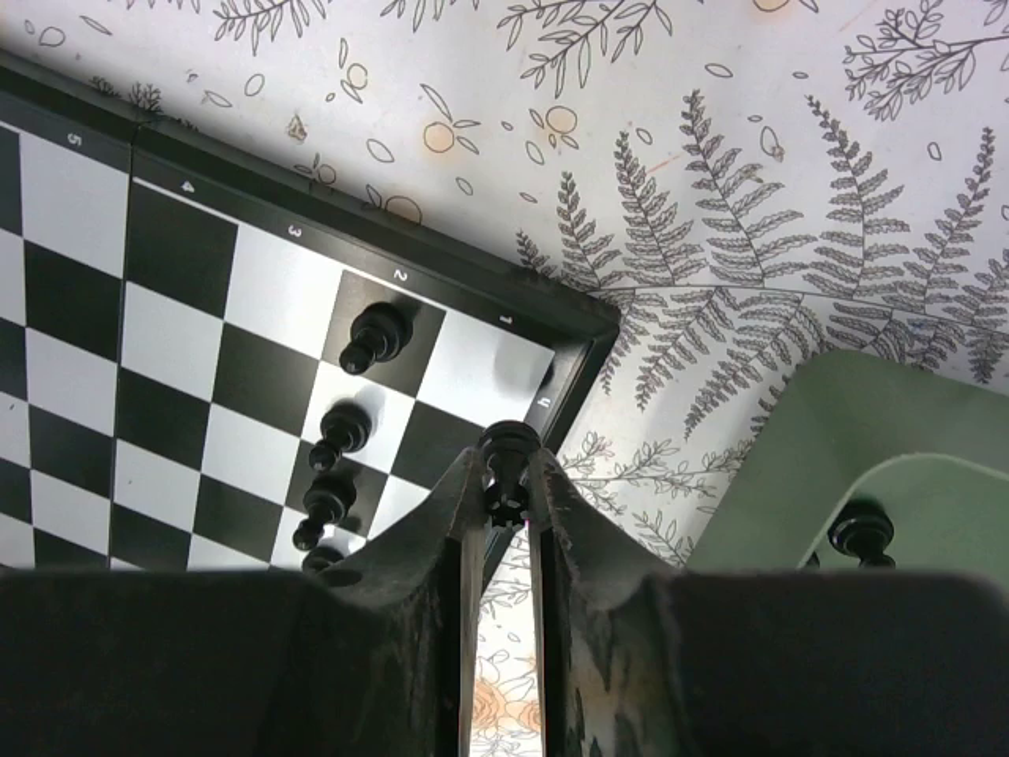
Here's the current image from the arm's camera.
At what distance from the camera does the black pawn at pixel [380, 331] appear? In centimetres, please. 17.2 cm.
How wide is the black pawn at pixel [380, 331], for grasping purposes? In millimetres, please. 14 mm.
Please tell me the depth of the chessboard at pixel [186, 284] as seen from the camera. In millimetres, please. 183 mm.
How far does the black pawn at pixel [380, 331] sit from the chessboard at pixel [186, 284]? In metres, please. 0.063 m.
